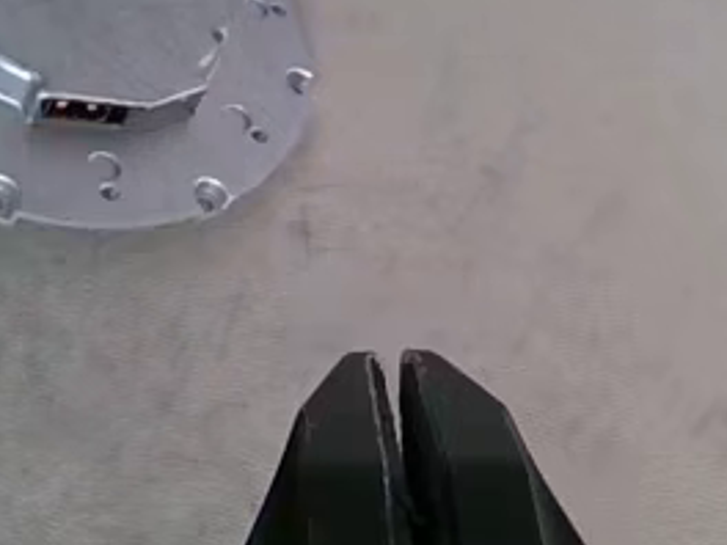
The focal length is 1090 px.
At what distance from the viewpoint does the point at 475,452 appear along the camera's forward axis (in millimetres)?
82

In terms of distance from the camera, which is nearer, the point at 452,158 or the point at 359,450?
the point at 359,450

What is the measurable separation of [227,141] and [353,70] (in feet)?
0.12

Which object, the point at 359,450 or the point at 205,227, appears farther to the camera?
the point at 205,227

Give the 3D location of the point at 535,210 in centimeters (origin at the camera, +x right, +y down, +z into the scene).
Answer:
(3.2, -1.2, 20.7)

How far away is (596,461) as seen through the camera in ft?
0.61

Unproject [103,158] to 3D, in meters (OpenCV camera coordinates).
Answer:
(-0.043, -0.019, 0.176)

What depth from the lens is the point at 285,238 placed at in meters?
0.19

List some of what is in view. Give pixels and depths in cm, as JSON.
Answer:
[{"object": "lid", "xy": [45, 9], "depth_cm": 17.2}]

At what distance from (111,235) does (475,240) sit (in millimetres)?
66

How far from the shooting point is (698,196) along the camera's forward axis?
21.5 cm

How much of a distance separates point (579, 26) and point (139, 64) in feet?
0.32

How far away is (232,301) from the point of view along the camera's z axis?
187 millimetres

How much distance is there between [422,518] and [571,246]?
0.13m

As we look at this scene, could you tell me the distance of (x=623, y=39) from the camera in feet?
0.75

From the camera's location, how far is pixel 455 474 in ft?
0.26

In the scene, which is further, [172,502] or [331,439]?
[172,502]

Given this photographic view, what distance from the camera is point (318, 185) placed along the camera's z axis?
0.20 metres
